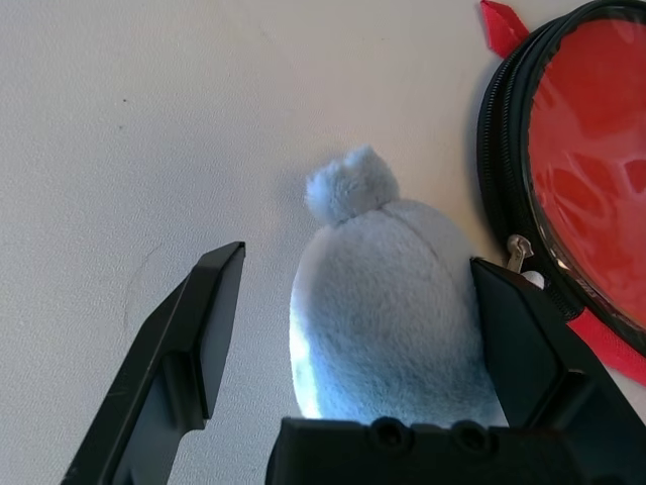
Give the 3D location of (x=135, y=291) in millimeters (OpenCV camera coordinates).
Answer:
(-63, 16, 133)

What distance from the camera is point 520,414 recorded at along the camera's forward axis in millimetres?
91

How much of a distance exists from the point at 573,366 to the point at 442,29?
0.164 metres

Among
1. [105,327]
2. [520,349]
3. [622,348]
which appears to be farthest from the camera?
[622,348]

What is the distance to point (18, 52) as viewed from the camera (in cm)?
13.6

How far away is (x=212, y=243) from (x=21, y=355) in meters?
0.067

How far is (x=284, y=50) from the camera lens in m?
0.163

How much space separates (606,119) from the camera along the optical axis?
0.201 m

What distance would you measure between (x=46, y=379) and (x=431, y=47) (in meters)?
0.199

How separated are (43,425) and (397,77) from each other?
0.184 m

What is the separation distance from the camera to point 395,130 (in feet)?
0.562

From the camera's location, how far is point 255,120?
154 mm

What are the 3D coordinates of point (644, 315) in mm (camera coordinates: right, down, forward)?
(155, 34, 190)

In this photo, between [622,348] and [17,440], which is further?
[622,348]

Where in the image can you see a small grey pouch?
(385, 322)

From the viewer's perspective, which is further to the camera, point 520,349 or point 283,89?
point 283,89

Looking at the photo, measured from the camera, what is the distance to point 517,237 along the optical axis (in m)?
0.164

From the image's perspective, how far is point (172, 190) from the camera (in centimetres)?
14.2
